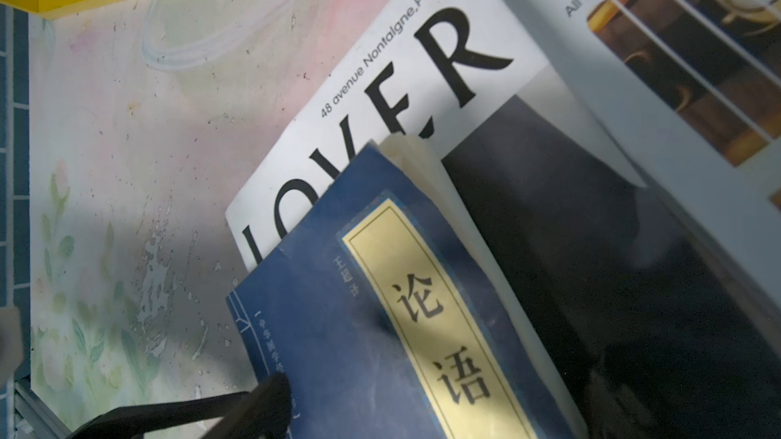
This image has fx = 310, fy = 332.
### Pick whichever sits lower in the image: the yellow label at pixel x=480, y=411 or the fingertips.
the yellow label at pixel x=480, y=411

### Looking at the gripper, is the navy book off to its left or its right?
left

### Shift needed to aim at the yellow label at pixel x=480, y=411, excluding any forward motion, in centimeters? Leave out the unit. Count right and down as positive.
[+1.5, +0.2]

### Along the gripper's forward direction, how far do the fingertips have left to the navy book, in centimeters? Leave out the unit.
2.0

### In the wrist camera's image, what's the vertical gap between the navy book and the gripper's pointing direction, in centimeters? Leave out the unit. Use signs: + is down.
-1.0

